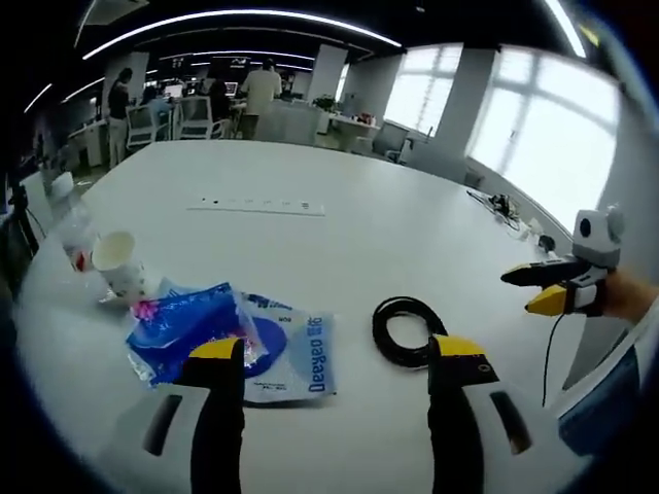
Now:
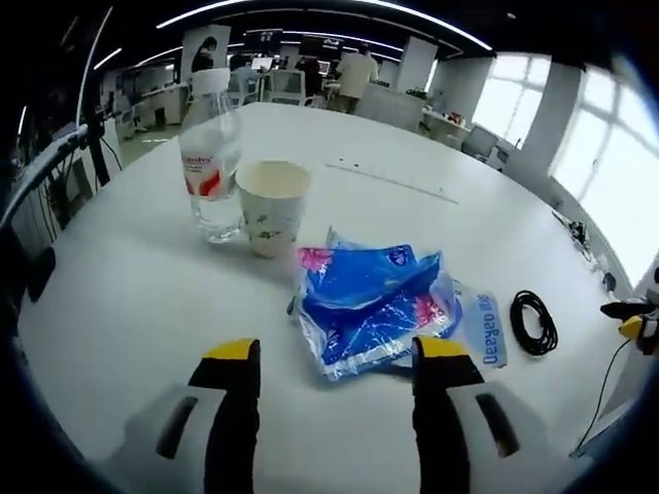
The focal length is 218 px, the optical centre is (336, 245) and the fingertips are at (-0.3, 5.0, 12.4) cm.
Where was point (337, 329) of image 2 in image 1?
[164, 364]
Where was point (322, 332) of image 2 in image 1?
[152, 367]
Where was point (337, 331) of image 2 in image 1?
[164, 366]
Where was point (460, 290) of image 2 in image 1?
[290, 316]
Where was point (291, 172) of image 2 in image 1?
[123, 242]
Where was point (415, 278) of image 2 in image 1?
[211, 315]
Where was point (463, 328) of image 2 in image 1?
[288, 356]
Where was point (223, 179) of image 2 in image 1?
[86, 258]
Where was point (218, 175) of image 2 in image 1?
[82, 256]
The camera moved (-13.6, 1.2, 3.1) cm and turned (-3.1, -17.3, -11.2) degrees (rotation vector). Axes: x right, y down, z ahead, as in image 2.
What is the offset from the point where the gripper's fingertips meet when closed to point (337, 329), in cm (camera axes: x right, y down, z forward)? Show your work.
In image 1: (164, 364)
Lens distortion: too large to triangulate
Depth ≈ 15.0 cm
Right of the camera ≈ 0.1 cm
Down from the camera ≈ 6.2 cm
From the fingertips = (right, down, depth) − fingertips = (0.1, 6.2, 15.0) − (-0.3, 5.0, 12.4) = (0.4, 1.2, 2.6) cm
Between the fingers? no
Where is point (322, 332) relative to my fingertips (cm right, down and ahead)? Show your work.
In image 1: (152, 367)
Lens distortion: too large to triangulate
Depth ≈ 14.3 cm
Right of the camera ≈ -1.0 cm
Down from the camera ≈ 6.1 cm
From the fingertips = (right, down, depth) − fingertips = (-1.0, 6.1, 14.3) − (-0.3, 5.0, 12.4) = (-0.7, 1.1, 1.9) cm
Between the fingers? no
